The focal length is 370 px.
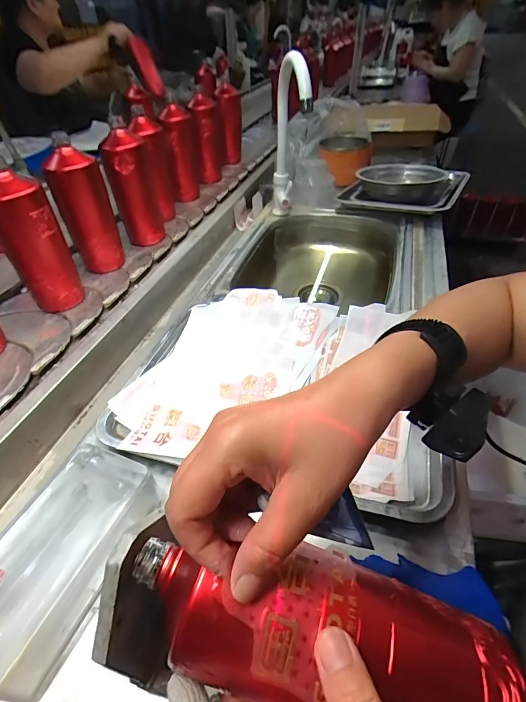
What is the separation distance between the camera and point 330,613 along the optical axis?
188mm

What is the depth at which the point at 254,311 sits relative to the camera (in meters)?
0.580

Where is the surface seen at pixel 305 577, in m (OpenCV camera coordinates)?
(0.023, 0.122, 0.199)

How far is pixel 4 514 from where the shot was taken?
1.326 ft

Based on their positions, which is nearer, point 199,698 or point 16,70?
point 199,698

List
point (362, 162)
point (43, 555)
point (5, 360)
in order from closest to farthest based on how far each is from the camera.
point (43, 555) < point (5, 360) < point (362, 162)

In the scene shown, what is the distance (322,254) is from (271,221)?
15.8cm

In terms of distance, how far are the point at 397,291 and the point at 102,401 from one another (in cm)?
50.8

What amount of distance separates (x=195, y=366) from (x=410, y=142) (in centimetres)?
128.5

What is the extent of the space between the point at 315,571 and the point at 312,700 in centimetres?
5.2

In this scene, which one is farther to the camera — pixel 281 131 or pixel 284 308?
pixel 281 131

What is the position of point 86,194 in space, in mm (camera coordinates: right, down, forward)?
(-285, -253, 596)

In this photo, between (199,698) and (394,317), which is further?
(394,317)

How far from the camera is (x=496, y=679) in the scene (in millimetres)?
186

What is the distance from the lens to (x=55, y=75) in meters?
1.404

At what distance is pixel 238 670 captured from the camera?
186mm

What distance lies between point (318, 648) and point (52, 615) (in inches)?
8.53

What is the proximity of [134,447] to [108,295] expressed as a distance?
312mm

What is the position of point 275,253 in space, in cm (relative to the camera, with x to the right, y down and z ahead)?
(3.4, -25.9, 98.5)

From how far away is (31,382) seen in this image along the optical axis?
1.567 feet

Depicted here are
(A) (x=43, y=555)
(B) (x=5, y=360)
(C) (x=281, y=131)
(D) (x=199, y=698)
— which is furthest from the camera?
(C) (x=281, y=131)

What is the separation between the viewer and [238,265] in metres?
0.739

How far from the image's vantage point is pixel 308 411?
18.8 centimetres
